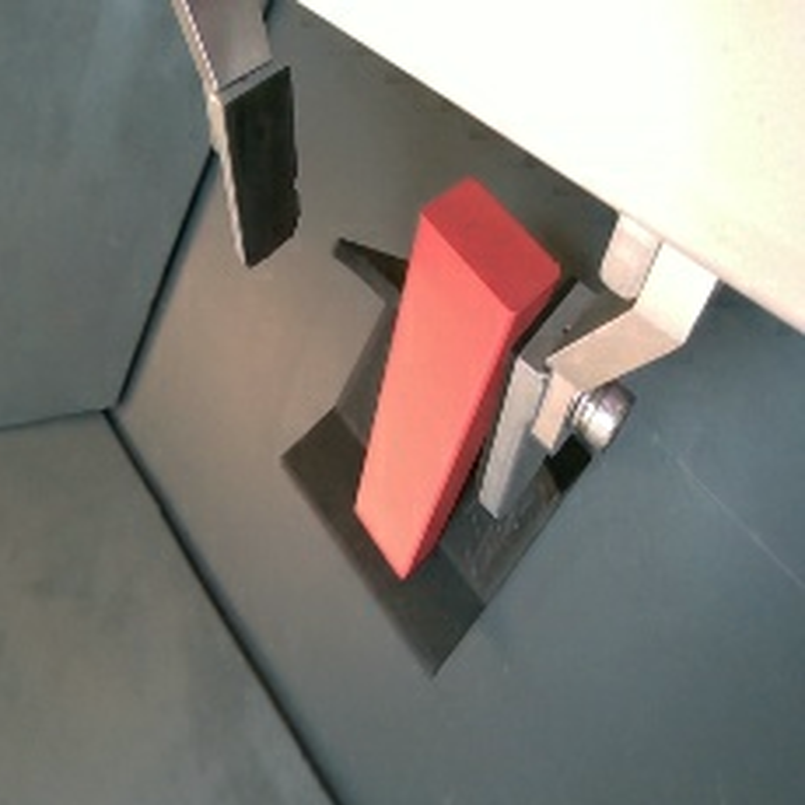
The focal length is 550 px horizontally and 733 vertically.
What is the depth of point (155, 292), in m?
0.396
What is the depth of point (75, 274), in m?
0.385
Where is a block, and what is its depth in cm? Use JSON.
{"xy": [477, 281], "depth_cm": 16.4}
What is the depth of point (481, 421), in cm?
20.6
